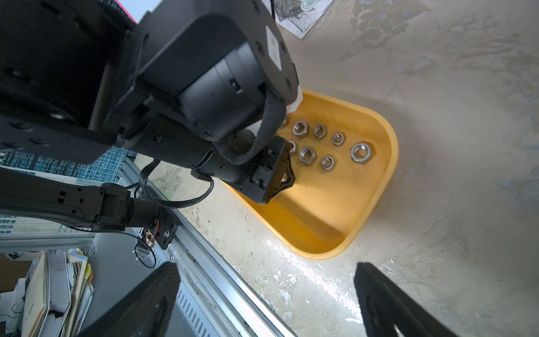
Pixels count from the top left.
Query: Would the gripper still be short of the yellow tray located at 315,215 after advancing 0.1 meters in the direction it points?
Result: yes
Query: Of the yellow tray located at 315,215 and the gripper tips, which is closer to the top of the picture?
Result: The yellow tray located at 315,215 is nearer the top of the picture than the gripper tips.
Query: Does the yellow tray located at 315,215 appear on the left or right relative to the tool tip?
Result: Confirmed: right.
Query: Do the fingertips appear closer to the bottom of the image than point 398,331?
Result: No.
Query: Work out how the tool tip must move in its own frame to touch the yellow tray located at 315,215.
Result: Move the gripper 0.068 meters to the right, 0.091 meters down and 0.151 meters forward.
